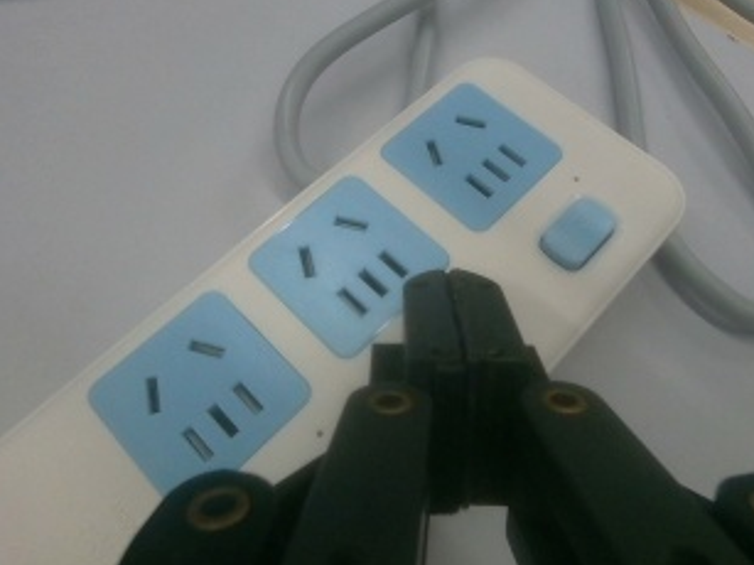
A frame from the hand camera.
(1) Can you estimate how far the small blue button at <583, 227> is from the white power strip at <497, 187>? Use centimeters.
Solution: 2.2cm
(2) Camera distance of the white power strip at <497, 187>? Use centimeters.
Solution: 12.9cm
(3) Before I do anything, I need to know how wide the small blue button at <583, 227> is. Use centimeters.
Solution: 1.1cm
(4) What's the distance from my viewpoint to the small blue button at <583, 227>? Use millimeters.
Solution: 124mm
